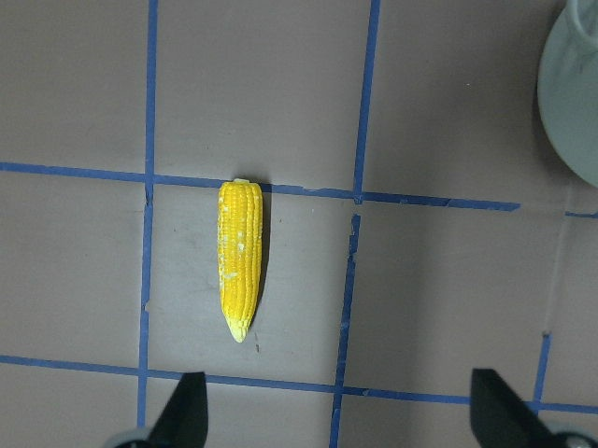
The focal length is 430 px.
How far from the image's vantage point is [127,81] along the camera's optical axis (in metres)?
0.477

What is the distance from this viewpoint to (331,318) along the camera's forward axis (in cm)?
51.4

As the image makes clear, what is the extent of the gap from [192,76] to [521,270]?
17.05 inches

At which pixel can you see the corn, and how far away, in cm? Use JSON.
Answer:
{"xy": [241, 257], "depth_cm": 47.8}

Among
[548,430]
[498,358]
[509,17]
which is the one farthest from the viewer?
[498,358]

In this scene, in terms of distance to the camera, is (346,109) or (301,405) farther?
(301,405)

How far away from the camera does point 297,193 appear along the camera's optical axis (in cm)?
49.2

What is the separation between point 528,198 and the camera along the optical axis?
0.486m

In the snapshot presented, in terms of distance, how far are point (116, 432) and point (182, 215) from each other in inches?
11.55

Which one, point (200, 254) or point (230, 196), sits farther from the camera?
point (200, 254)

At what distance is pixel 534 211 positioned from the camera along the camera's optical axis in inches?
19.21

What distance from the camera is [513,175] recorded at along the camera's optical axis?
48.2 cm

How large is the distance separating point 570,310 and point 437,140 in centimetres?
25.5

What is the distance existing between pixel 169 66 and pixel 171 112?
4.9 cm

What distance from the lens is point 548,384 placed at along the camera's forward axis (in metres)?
0.519

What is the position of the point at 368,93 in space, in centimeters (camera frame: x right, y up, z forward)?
(7.2, 14.2, 47.3)

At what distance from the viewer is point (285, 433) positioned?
1.764ft

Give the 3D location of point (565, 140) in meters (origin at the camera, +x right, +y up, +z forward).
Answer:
(0.276, 0.087, 0.454)
